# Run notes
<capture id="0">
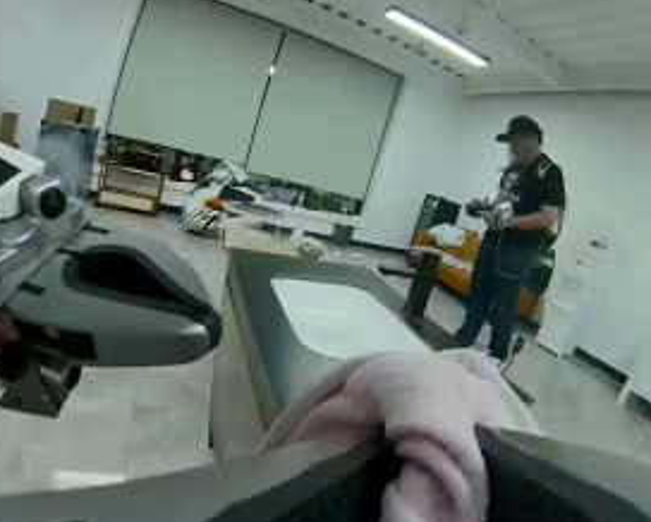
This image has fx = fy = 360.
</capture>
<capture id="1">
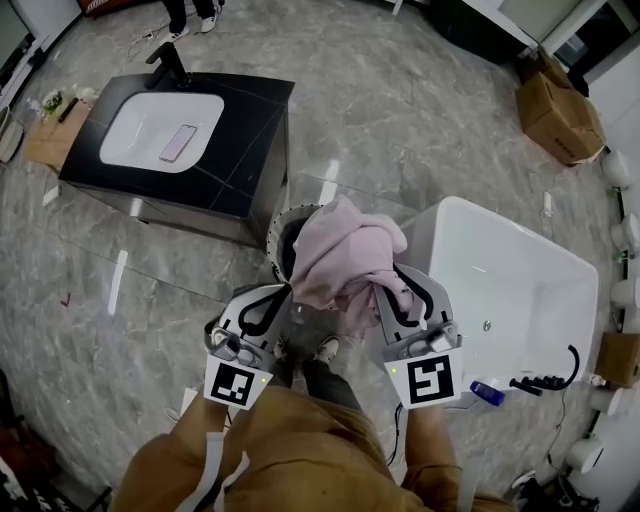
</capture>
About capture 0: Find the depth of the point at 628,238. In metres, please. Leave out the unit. 2.5
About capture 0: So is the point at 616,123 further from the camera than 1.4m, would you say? Yes
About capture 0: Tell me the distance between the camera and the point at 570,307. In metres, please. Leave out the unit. 2.7
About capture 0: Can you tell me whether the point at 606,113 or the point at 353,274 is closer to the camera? point at 353,274
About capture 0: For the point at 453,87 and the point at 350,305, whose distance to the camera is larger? point at 453,87
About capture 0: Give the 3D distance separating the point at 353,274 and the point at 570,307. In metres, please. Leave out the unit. 2.6
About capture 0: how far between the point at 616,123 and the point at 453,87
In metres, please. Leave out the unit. 2.7
